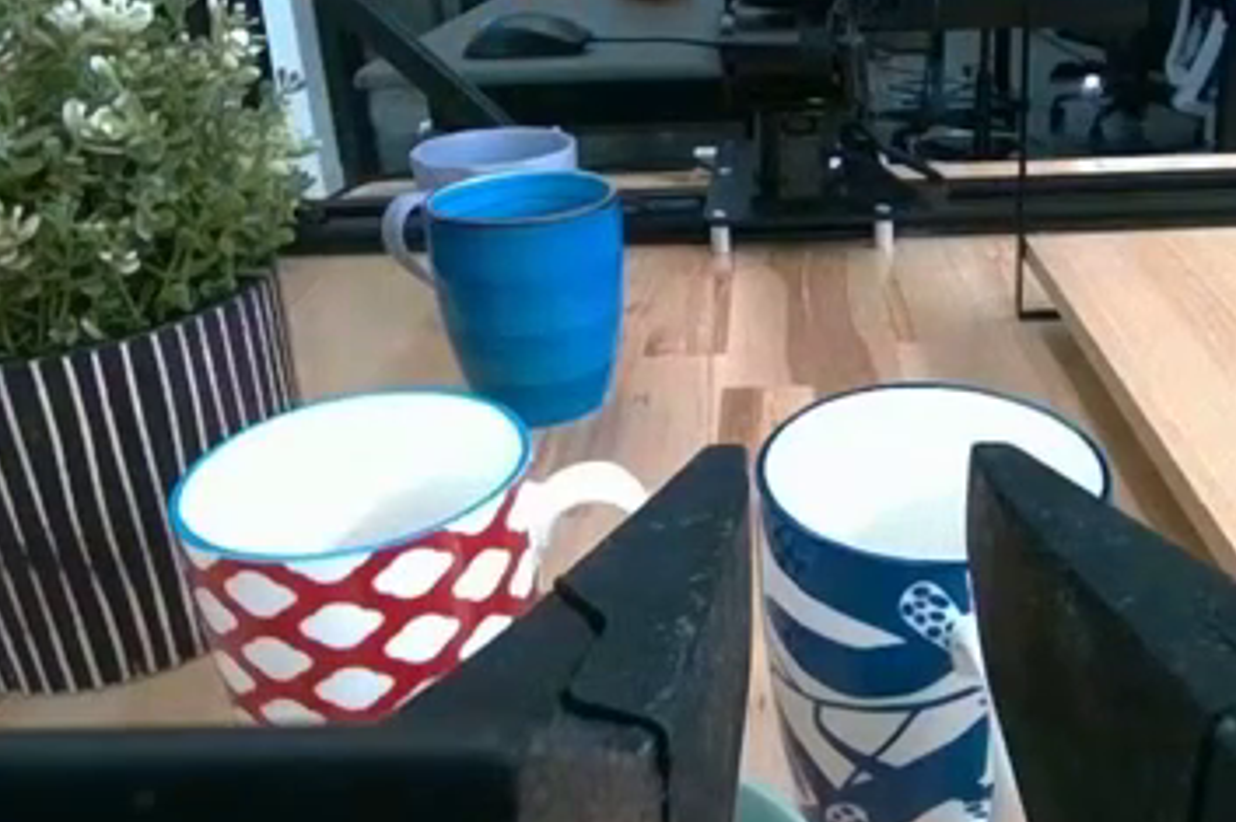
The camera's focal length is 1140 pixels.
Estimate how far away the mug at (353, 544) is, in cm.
26.1
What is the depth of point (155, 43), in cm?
33.6
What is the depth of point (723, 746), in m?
0.080
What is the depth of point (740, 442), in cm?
50.4
